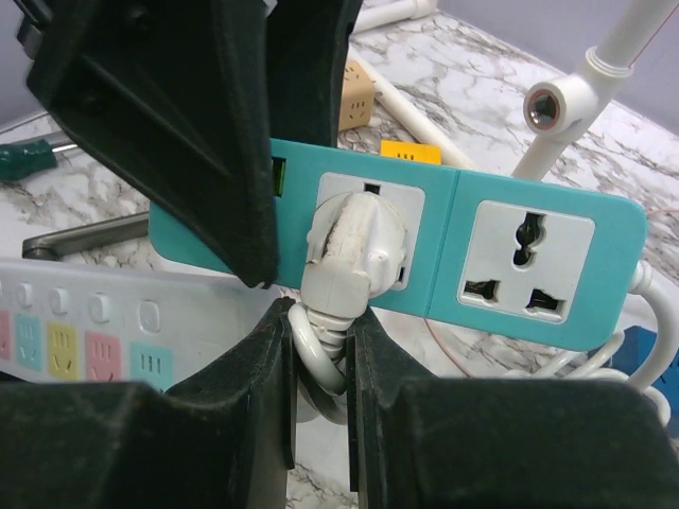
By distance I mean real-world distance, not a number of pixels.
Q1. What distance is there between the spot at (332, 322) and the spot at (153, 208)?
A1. 0.083 m

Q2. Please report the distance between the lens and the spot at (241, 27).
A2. 0.101 m

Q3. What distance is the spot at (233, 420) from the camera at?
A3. 0.063 m

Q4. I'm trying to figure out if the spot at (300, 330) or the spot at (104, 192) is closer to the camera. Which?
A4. The spot at (300, 330)

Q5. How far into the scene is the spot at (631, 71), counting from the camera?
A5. 0.275 m

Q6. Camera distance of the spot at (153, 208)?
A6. 0.150 m

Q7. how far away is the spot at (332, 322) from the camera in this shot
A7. 0.112 m

